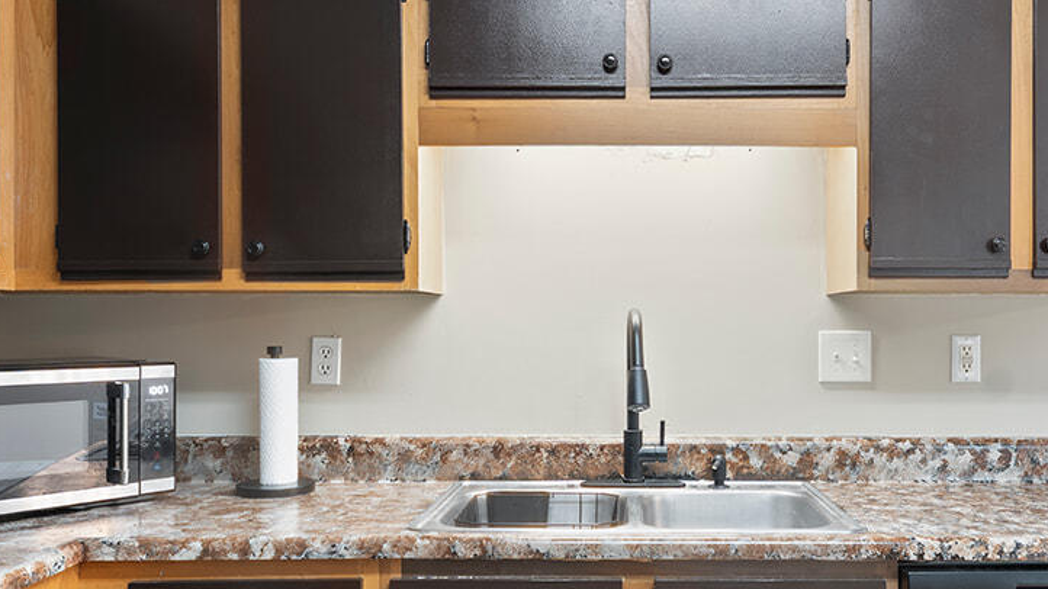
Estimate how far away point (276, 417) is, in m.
1.942
